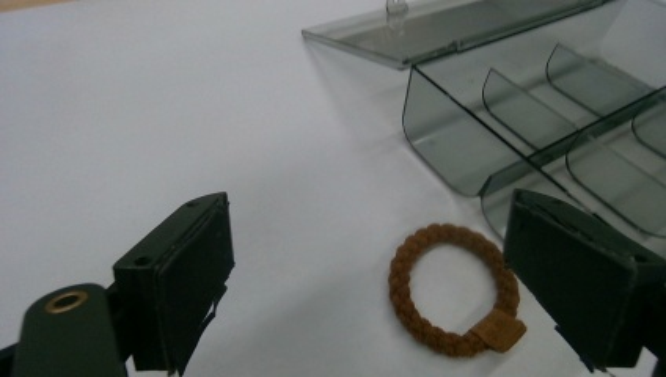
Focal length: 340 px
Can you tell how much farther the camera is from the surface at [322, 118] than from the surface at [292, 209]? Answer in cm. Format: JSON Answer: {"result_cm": 4.1}
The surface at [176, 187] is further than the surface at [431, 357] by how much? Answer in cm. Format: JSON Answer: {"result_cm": 4.6}
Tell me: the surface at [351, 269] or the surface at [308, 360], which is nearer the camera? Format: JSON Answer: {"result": "surface at [308, 360]"}
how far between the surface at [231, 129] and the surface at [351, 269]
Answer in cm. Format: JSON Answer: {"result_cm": 10.7}
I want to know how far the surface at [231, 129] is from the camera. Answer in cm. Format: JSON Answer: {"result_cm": 19.5}
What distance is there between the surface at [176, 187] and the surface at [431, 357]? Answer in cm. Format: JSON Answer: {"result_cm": 13.7}
